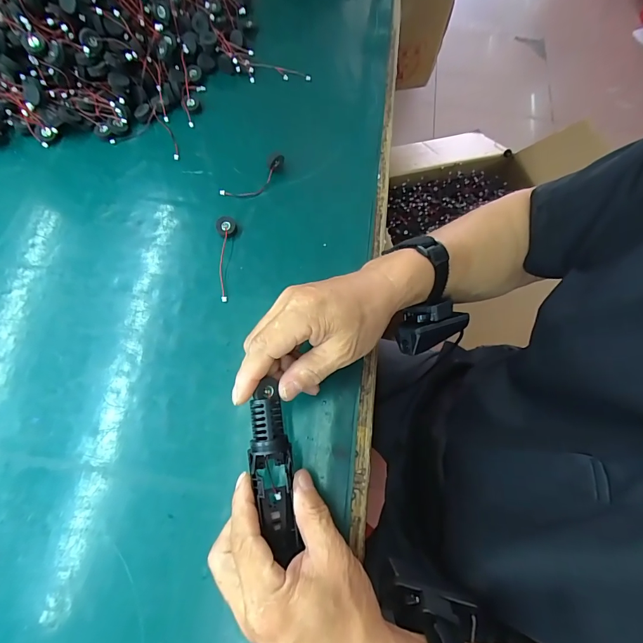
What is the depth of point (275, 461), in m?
0.26
